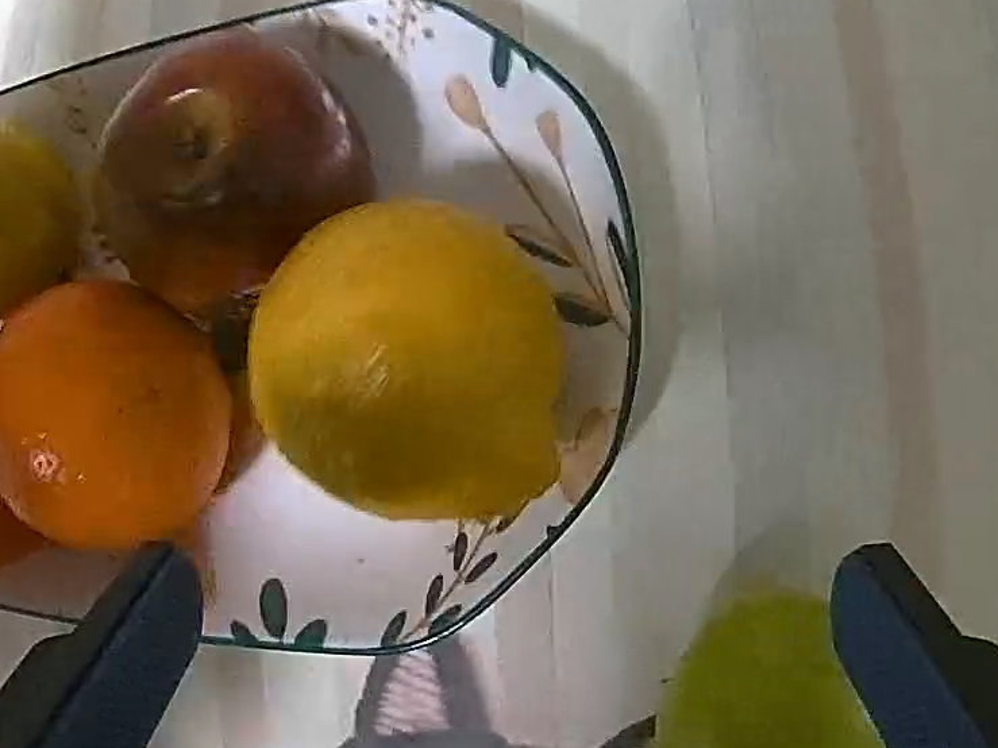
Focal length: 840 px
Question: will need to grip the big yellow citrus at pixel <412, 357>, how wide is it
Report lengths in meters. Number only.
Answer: 0.060

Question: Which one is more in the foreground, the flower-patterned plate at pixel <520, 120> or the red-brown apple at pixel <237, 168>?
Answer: red-brown apple

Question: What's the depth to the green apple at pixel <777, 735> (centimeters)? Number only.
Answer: 13.7

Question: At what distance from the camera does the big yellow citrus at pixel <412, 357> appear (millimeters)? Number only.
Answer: 139

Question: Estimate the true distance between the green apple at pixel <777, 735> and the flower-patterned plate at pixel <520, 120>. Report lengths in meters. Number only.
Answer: 0.142

